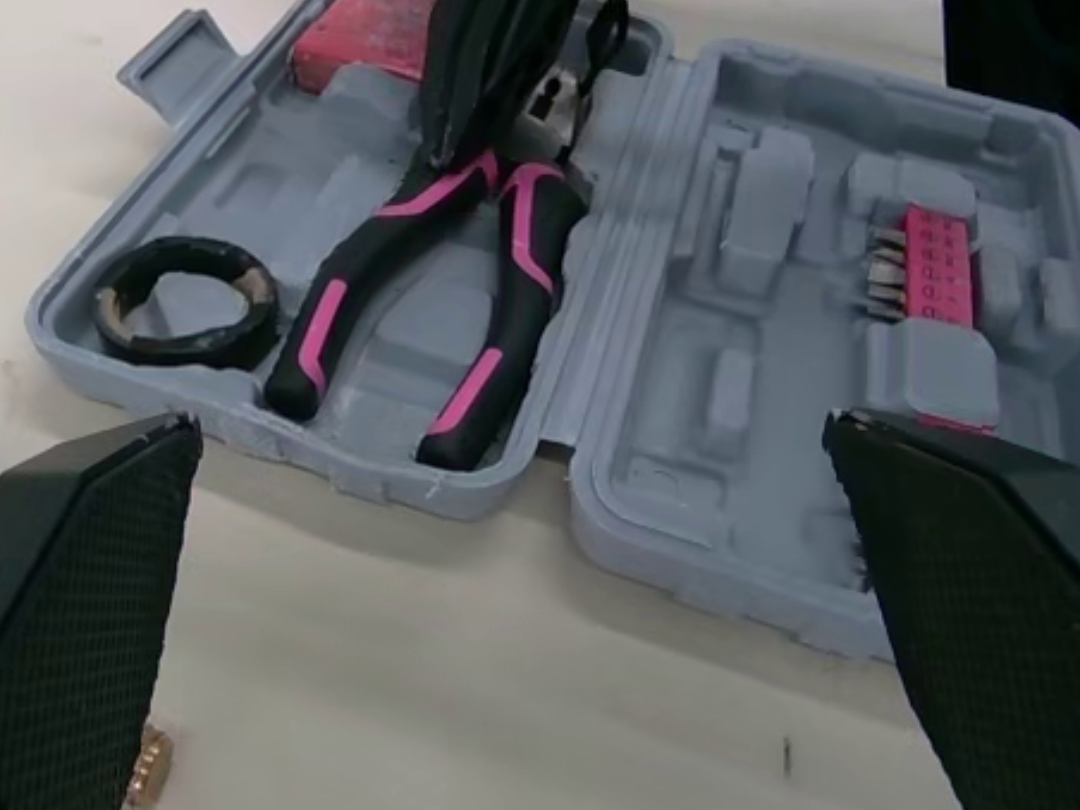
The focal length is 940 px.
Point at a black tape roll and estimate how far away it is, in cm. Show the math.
Position in the image: (237, 345)
Edges: (97, 298), (278, 306)
Span in pixels = √((278 − 97)² + (306 − 298)²) = 181 px
Real span ≈ 4.2 cm
Depth = focal length × real span / span in pixels = 940 × 4.2 / 181 = 21.8 cm
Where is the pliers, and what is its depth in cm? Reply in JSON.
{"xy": [538, 194], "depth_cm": 24.8}
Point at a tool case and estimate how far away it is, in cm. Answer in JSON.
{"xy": [746, 166], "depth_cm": 26.5}
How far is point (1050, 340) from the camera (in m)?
0.229
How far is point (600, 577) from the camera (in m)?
0.195
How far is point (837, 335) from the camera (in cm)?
23.3
